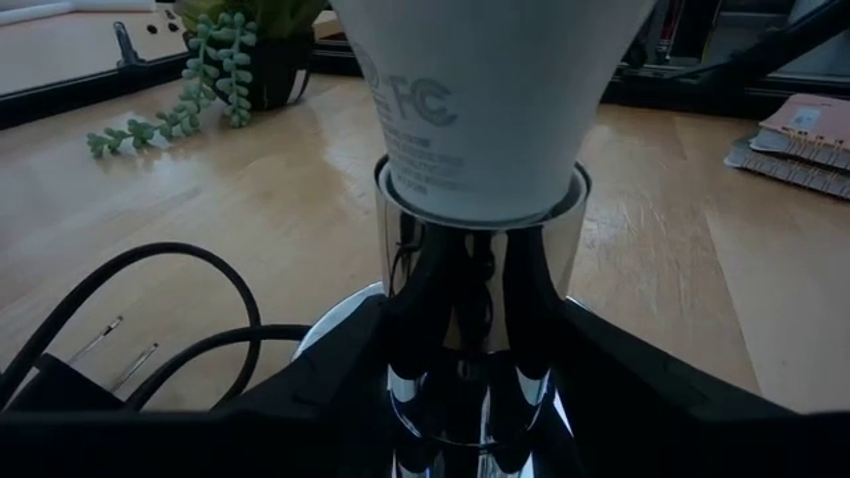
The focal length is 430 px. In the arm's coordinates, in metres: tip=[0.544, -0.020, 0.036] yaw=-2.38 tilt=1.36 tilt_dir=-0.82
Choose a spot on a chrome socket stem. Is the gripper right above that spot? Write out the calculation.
Chrome socket stem: at (468, 312)
Spot straight below the gripper: (454, 419)
Error right in the image ≈ -0.003 m
Error up in the image ≈ -0.021 m (measured parallel to the ground, though from here the point appears above the landing spot)
Image right, in the arm's axes = (cos(yaw), sin(yaw)) = (cos(-2.38), sin(-2.38)) = (-0.724, -0.690)
Image up, in the arm's axes = (-sin(yaw), cos(yaw)) = (0.690, -0.724)
Move = error right × image right + error up × image up = -0.003 × (-0.724, -0.690) + (-0.021) × (0.690, -0.724) = (-0.012, 0.017) m
Goal = tip + move = (0.544, -0.020) + (-0.012, 0.017) = (0.532, -0.003) m
Distance to move = √((-0.012)² + 0.017²) = 0.021 m
Lined up (within 0.02 m)? 0.021 ≥ 0.02, so no
